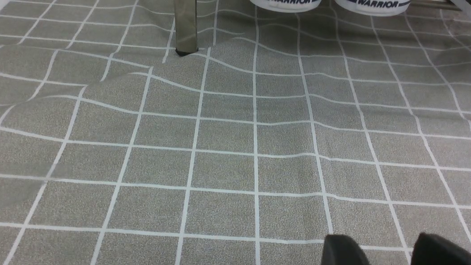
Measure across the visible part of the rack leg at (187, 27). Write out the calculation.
Actual size ≈ 2.1 cm
Endpoints: (175, 28), (197, 27)
Size in the image = √((197 - 175)² + (28 - 27)²) = 22 px
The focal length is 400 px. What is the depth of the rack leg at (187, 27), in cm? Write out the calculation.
Depth = focal length × actual size / size in the image = 400 × 2.1 / 22 = 38.2 cm
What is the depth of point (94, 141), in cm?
30.6
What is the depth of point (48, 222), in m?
0.25
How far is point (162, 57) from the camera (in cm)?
39.6
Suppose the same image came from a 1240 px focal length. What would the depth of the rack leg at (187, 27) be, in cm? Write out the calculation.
Depth = focal length × actual size / size in the image = 1240 × 2.1 / 22 = 118.4 cm
